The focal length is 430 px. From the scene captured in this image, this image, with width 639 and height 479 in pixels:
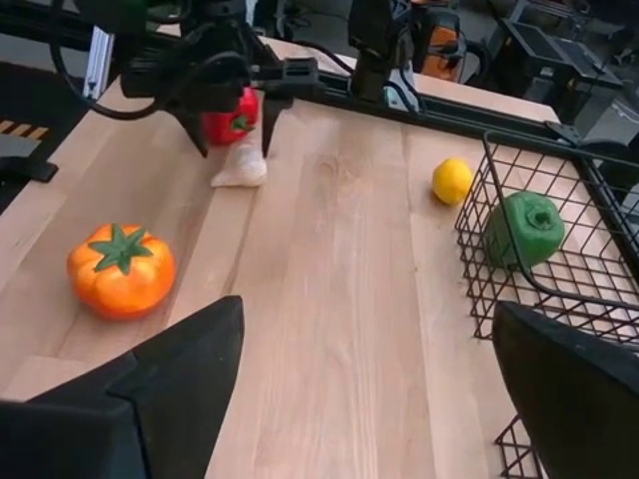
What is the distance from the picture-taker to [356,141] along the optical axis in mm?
623

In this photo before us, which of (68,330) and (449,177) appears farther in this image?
(449,177)

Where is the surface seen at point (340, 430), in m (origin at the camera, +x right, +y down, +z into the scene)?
(0.017, 0.153, 0.342)

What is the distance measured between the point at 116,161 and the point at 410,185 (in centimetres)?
36.4

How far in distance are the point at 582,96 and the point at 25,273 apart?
232.8cm

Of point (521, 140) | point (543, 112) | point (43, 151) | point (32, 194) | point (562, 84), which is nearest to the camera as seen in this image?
point (32, 194)

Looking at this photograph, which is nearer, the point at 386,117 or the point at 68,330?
the point at 68,330

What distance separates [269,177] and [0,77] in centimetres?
205.1

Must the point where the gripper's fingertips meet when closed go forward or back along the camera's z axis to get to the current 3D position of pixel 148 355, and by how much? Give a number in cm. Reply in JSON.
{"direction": "back", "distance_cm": 3.6}

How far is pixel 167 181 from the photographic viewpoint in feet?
1.617

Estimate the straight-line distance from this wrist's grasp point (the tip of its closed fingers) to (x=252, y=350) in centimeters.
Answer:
28.5

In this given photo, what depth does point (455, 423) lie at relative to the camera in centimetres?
36.3

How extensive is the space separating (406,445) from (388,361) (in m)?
0.073

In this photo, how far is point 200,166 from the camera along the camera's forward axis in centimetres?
52.0

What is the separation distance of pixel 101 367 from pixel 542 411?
82 millimetres

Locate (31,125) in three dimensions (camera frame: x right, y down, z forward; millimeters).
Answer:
(-1170, -463, 1776)

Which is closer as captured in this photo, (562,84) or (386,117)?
(386,117)

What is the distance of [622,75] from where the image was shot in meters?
3.434

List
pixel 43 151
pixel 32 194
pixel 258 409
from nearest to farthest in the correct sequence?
pixel 258 409 → pixel 32 194 → pixel 43 151

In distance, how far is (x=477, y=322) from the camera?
441 mm

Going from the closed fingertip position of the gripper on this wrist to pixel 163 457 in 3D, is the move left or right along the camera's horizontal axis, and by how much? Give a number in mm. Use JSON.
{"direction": "left", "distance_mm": 38}

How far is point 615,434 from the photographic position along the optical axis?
2.58 inches

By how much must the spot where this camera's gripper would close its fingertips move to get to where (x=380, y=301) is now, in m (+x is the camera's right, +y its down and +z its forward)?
(0.048, 0.043, 0.327)

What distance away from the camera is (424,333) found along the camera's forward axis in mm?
420

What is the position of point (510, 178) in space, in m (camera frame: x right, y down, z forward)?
(0.287, -0.091, 0.637)

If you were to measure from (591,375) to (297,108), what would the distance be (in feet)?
2.053

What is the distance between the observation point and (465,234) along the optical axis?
20.92 inches
